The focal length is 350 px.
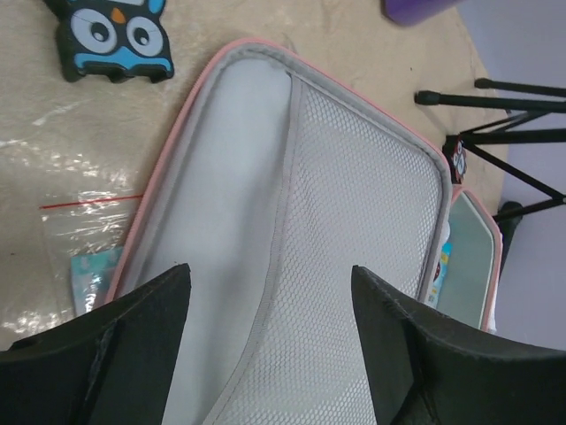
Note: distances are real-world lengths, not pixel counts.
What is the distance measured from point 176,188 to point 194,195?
1.0 centimetres

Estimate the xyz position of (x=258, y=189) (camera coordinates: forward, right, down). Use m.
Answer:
(0.209, -0.018, -0.016)

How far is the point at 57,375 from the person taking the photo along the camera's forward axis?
63 mm

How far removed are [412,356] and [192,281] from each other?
0.133 metres

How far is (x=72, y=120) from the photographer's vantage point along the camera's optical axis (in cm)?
16.1

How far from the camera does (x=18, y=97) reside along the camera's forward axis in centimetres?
14.6

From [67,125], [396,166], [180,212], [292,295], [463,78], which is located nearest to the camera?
[67,125]

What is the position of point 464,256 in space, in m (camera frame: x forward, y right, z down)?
(0.477, 0.245, 0.057)

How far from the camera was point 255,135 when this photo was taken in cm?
21.0

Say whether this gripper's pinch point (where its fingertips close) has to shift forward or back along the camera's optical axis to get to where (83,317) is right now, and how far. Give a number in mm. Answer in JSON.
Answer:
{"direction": "back", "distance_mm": 58}

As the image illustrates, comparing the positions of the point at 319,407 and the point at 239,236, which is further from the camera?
the point at 319,407

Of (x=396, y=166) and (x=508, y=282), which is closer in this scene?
(x=396, y=166)

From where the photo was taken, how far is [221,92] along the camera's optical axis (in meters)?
0.203

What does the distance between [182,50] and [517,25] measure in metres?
0.601

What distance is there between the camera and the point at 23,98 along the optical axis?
0.147 metres

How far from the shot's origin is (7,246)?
14.7 cm

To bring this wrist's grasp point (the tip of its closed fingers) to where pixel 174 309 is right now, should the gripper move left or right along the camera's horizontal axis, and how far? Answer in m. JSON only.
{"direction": "left", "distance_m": 0.035}

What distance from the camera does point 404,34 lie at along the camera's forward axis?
39.2 cm

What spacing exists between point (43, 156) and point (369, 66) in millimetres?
296

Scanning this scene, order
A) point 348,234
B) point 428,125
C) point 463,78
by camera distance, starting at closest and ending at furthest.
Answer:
1. point 348,234
2. point 428,125
3. point 463,78

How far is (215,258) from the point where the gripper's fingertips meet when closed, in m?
0.056

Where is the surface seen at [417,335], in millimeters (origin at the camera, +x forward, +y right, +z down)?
(78, 29, 27)

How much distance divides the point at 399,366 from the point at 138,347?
7.2 centimetres

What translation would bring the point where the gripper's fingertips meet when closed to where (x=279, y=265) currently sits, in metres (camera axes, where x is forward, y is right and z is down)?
(0.064, 0.003, 0.006)

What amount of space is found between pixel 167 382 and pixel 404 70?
0.401 m

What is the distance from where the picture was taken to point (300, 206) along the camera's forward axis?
22.1 cm

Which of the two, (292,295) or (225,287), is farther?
(292,295)
